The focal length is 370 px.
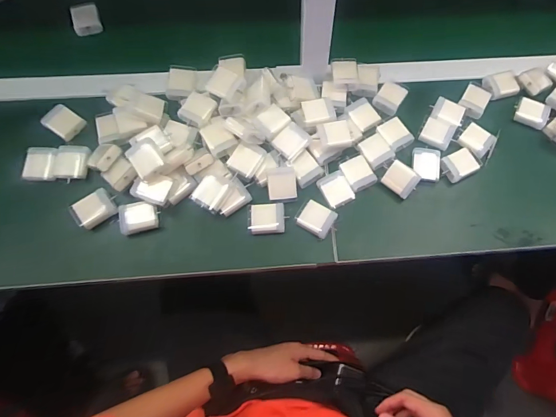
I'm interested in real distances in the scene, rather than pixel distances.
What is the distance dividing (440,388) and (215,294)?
1.746 ft

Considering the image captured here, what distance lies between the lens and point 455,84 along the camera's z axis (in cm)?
60.1

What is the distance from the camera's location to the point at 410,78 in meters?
0.616

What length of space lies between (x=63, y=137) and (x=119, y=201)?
135mm

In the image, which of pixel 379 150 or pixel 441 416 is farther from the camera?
pixel 379 150

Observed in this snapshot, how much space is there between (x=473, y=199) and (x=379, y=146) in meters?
0.164

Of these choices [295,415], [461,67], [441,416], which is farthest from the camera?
[461,67]

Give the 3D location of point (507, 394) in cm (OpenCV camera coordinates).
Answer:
(71.6, 58.3, 108.9)

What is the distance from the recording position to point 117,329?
1266 mm

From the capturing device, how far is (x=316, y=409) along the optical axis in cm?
51.5

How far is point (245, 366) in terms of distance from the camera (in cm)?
56.0

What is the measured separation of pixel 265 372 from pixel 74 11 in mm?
674

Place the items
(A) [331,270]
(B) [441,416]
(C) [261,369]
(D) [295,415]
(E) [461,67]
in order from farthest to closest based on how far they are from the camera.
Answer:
(A) [331,270] > (E) [461,67] > (C) [261,369] > (D) [295,415] > (B) [441,416]

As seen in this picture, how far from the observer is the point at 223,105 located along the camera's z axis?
0.585 metres

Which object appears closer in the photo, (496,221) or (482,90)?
(496,221)

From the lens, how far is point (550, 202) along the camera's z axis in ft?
1.783

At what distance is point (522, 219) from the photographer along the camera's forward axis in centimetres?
53.4

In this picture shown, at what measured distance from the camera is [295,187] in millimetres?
553

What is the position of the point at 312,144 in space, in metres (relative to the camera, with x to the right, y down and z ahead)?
(0.053, -0.097, 0.564)

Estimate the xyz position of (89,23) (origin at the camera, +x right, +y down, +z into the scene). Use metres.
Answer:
(-0.317, -0.314, 0.685)

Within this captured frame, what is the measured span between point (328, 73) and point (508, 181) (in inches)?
13.16

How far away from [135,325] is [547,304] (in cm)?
133.4

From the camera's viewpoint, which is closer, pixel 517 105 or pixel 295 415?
pixel 295 415
